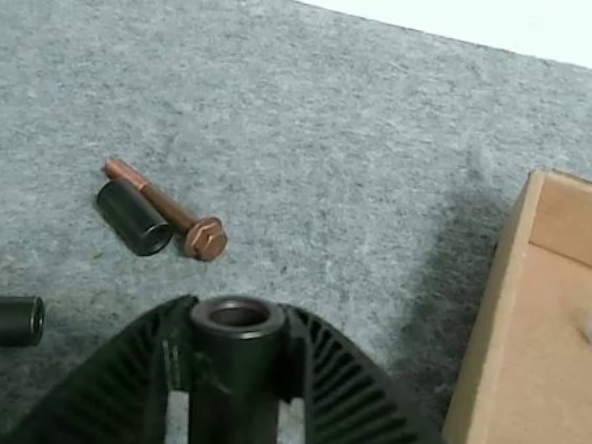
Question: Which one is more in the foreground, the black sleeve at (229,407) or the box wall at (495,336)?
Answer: the black sleeve

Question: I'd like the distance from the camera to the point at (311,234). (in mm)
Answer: about 269 mm

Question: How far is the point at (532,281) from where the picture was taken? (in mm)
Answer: about 272 mm

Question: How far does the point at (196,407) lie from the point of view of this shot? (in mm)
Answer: about 119 mm

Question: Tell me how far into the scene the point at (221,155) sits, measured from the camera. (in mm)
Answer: about 296 mm

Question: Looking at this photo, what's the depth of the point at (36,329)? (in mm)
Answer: about 205 mm

